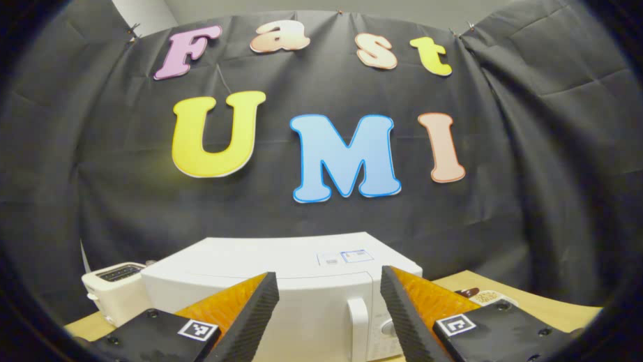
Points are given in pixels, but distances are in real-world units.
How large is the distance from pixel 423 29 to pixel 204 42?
1.178 metres

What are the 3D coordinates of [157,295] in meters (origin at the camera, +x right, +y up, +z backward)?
(-0.265, -0.214, -0.238)

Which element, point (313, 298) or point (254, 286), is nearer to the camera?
point (254, 286)

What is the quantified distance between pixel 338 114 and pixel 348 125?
6.0 cm

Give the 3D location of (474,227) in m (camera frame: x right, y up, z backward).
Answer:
(0.599, -0.216, -0.710)

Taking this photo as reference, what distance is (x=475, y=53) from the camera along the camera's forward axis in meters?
0.864

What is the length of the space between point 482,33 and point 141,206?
6.480 feet

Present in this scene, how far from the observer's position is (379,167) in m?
0.739

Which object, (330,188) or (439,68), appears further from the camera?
(439,68)

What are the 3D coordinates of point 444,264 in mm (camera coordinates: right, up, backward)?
(453, -358, -683)

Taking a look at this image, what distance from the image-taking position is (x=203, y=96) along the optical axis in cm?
68.7

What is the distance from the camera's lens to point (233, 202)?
651 millimetres

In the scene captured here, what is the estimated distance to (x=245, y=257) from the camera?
1.279 feet

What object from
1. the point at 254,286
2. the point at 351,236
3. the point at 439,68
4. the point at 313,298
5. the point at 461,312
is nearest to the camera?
the point at 461,312

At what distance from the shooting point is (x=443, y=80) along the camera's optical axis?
857 mm

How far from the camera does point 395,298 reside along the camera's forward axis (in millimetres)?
111

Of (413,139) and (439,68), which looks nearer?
(413,139)

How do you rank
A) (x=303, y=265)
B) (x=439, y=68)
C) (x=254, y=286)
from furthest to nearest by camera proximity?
(x=439, y=68)
(x=303, y=265)
(x=254, y=286)

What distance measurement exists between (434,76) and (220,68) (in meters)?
0.958

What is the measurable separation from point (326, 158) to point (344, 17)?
2.827 feet

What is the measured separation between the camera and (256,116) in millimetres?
703

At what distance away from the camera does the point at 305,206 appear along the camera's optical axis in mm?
689

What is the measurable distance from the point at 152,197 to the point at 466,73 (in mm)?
1564
